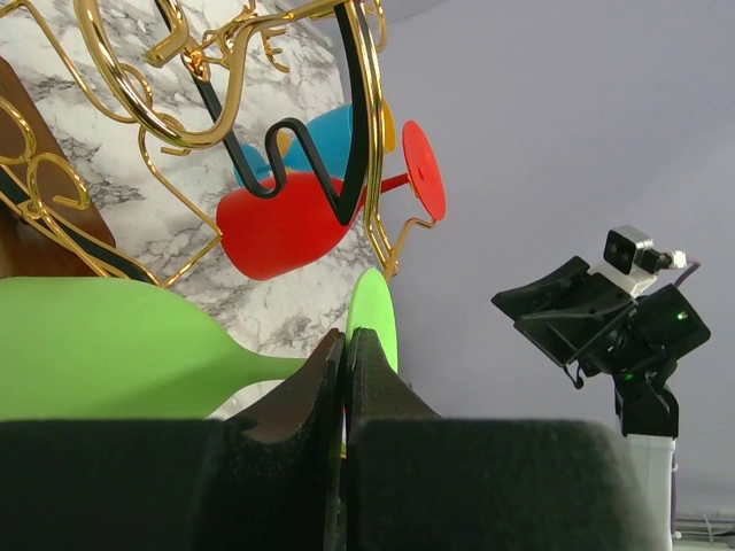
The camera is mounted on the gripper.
**Question:** From the camera, how far is point <41, 145>? Measure in cm. Answer in JSON.
**Answer:** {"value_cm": 33.1}

**Question:** I'm trying to tell which is farther from the camera, point <532, 380> or point <316, 321>. Answer in JSON.
**Answer:** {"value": "point <532, 380>"}

**Question:** I'd like to know which is nearer the camera: point <226, 264> or point <649, 60>. Answer in JSON.
**Answer:** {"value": "point <226, 264>"}

